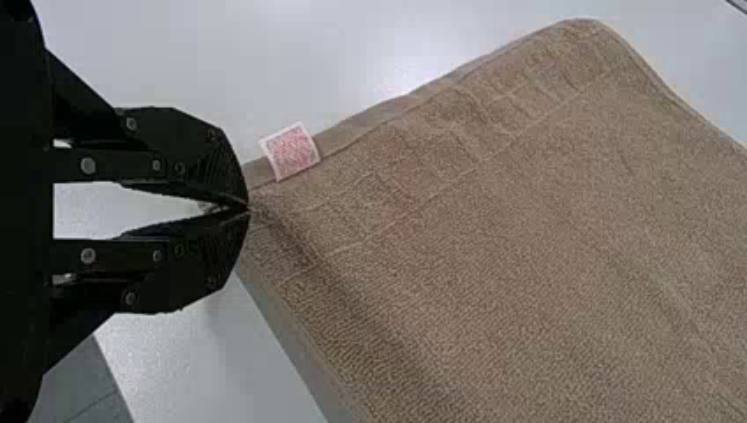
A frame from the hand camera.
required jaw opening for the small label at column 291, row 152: 3 centimeters.
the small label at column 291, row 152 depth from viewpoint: 23 centimeters.
